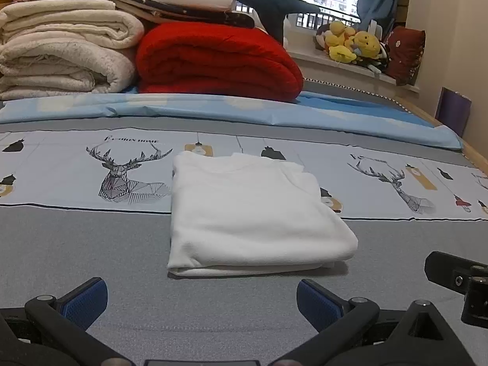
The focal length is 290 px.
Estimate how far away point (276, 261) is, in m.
0.35
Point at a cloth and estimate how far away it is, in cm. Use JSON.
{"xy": [94, 19], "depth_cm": 77.7}
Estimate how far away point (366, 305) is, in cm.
8.7
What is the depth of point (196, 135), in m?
0.69
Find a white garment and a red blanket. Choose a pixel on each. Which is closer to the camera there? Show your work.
White garment: at (245, 214), depth ≈ 38.0 cm
Red blanket: at (179, 56), depth ≈ 83.4 cm
Compare the depths: 38.0 < 83.4
Closer: white garment
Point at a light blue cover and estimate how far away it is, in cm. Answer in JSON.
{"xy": [223, 108], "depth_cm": 81.1}
